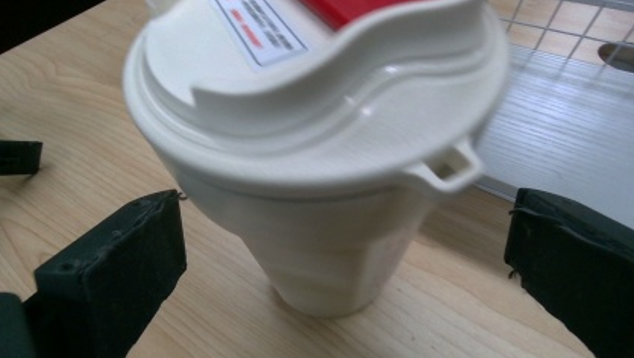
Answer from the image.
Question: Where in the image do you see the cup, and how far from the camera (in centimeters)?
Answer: [322, 172], 5.6 cm

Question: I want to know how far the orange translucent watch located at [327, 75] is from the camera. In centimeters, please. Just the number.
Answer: no orange translucent watch visible

